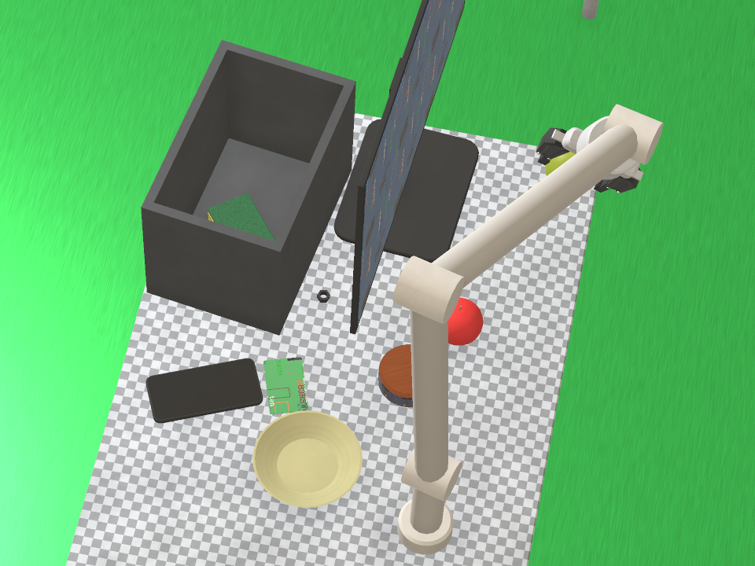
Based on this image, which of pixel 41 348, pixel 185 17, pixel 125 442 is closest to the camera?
pixel 125 442

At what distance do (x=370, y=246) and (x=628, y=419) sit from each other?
1252mm

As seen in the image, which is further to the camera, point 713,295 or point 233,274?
point 713,295

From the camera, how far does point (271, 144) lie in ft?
12.79

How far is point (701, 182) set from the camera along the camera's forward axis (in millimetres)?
4992

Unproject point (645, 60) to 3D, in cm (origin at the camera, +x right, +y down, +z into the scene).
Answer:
(51.3, -42.6, 513.5)

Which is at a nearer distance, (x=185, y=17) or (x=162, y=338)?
(x=162, y=338)

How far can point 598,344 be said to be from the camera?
4.80m

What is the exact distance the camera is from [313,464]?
3648mm

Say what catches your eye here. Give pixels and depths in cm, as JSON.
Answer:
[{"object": "monitor", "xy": [407, 163], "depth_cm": 377.1}, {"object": "card", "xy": [285, 385], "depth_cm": 371.4}]

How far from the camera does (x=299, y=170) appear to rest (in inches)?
153.54

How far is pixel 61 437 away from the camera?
4661mm

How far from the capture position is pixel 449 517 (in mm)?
3578

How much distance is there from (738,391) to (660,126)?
1.58 metres

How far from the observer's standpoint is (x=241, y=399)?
3.69 metres

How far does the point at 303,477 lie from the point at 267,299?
0.25m

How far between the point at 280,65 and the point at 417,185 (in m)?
0.30

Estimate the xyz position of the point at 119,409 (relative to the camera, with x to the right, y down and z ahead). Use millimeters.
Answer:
(-354, 175, 3685)
